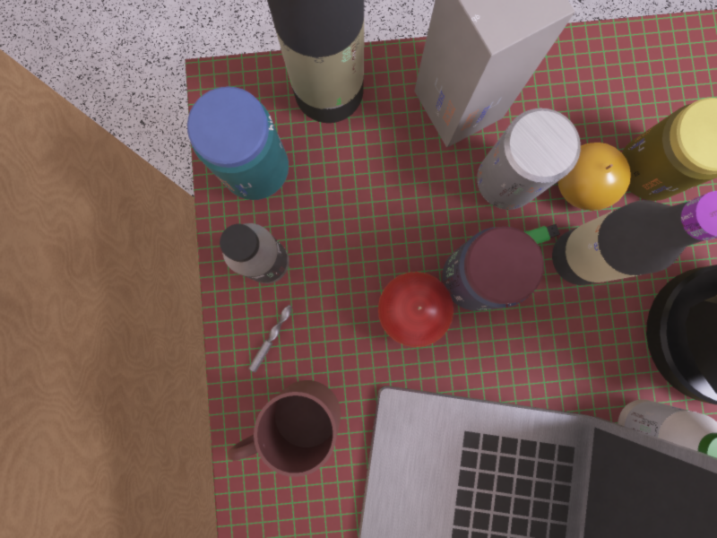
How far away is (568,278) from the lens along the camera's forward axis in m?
0.577

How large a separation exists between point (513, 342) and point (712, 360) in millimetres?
176

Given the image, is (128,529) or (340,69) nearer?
(340,69)

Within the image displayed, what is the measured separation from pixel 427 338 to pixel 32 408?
0.411m

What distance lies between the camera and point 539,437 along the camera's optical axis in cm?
56.3

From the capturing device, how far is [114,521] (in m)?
0.731

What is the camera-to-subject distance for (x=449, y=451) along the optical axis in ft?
1.843

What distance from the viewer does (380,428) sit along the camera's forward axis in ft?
1.851

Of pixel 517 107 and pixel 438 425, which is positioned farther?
pixel 517 107

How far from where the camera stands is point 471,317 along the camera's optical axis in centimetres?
58.7

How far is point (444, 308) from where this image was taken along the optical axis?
1.729ft

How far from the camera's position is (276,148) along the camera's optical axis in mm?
515

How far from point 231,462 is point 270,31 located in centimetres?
122.3

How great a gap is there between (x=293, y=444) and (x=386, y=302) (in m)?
0.178

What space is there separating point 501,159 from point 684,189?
0.197m

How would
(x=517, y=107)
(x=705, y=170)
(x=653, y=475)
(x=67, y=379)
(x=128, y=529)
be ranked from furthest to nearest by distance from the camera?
(x=128, y=529) > (x=67, y=379) > (x=517, y=107) > (x=705, y=170) > (x=653, y=475)

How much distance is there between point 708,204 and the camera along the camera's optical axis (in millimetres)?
364

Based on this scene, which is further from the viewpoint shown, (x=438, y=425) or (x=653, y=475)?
(x=438, y=425)

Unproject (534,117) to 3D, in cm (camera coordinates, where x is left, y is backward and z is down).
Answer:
(-15.2, -48.2, -13.0)

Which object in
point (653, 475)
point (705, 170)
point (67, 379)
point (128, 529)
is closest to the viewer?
point (653, 475)

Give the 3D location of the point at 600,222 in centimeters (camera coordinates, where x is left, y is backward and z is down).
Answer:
(-20.9, -48.3, -4.0)

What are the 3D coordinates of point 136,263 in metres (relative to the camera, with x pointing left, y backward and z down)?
(0.352, -0.890, -0.009)

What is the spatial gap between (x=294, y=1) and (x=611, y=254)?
0.316 m
